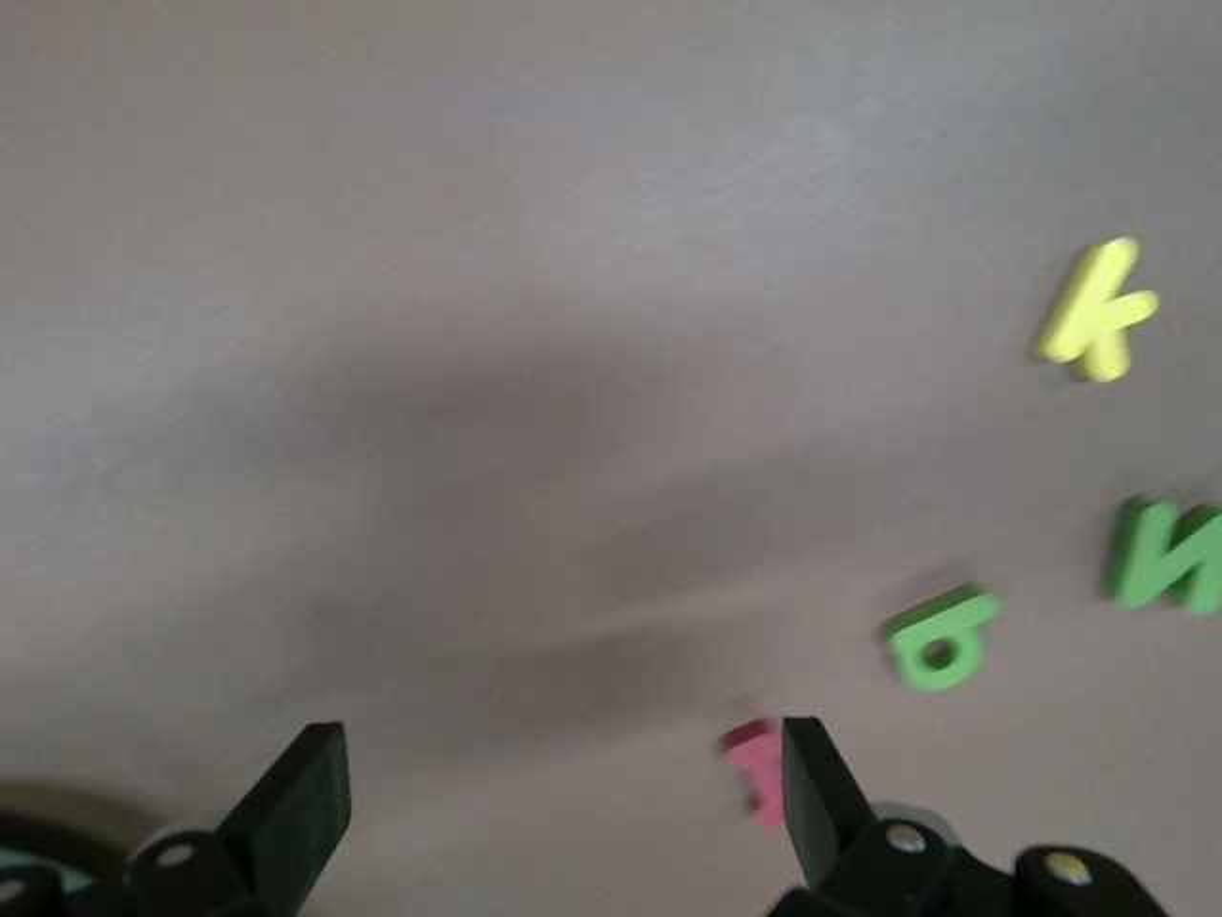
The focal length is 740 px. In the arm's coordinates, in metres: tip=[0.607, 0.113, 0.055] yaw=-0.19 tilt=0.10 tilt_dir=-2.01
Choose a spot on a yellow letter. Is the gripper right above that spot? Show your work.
Yellow letter: pixel (1093, 308)
Going straight down, the gripper lands at: (581, 616)
Error right in the image ≈ 0.141 m
Error up in the image ≈ 0.089 m
Image right, in the arm's axes = (cos(yaw), sin(yaw)) = (cos(-0.19), sin(-0.19)) = (0.982, -0.189)
Image up, in the arm's axes = (-sin(yaw), cos(yaw)) = (0.189, 0.982)
Move = error right × image right + error up × image up = 0.141 × (0.982, -0.189) + 0.089 × (0.189, 0.982) = (0.155, 0.061) m
New position = tip + move = (0.607, 0.113) + (0.155, 0.061) = (0.762, 0.174) m
Distance to move = √(0.155² + 0.061²) = 0.167 m
Lined up (within 0.02 m)? 0.167 ≥ 0.02, so no
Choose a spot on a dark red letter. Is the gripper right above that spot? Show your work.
Dark red letter: pixel (758, 763)
Going straight down, the gripper lands at: (581, 616)
Error right in the image ≈ 0.054 m
Error up in the image ≈ -0.049 m
Image right, in the arm's axes = (cos(yaw), sin(yaw)) = (cos(-0.19), sin(-0.19)) = (0.982, -0.189)
Image up, in the arm's axes = (-sin(yaw), cos(yaw)) = (0.189, 0.982)
Move = error right × image right + error up × image up = 0.054 × (0.982, -0.189) + (-0.049) × (0.189, 0.982) = (0.044, -0.058) m
New position = tip + move = (0.607, 0.113) + (0.044, -0.058) = (0.651, 0.055) m
Distance to move = √(0.044² + (-0.058)²) = 0.073 m
Lined up (within 0.02 m)? 0.073 ≥ 0.02, so no
